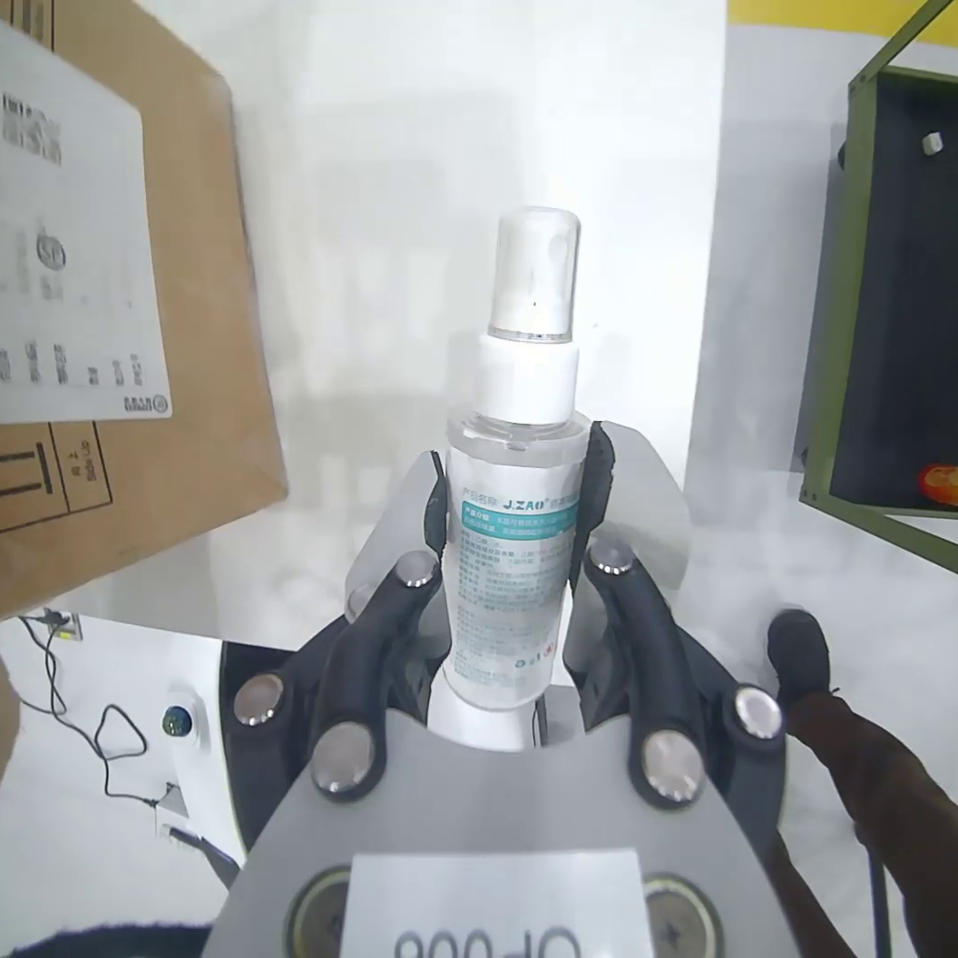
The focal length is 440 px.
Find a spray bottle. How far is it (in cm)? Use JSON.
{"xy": [516, 457], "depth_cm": 10.0}
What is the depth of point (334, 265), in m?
0.234
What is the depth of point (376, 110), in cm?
21.8
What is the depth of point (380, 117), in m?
0.218
